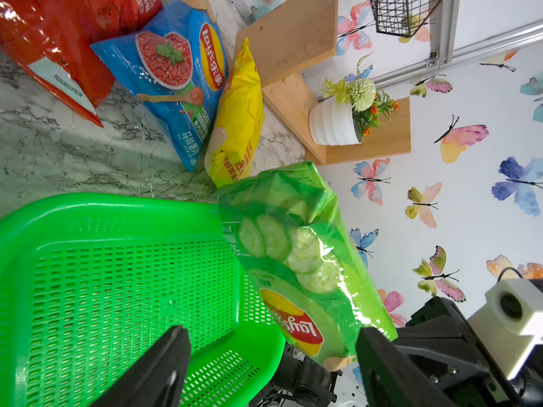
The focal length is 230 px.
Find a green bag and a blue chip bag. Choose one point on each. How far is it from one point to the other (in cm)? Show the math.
Green bag: pixel (284, 229), depth ≈ 15.6 cm
Blue chip bag: pixel (166, 61), depth ≈ 25.7 cm
Difference across the image ≈ 21.1 cm
Depth difference = 25.7 − 15.6 = 10.1 cm
Total distance = √(difference across the image² + depth difference²) = √(21.1² + 10.1²) = 23.4 cm
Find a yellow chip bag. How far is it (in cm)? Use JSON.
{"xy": [241, 113], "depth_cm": 33.6}
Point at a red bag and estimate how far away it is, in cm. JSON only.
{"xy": [44, 33], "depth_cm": 18.7}
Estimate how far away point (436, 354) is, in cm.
19.4
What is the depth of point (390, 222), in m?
0.727
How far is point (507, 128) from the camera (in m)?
0.592
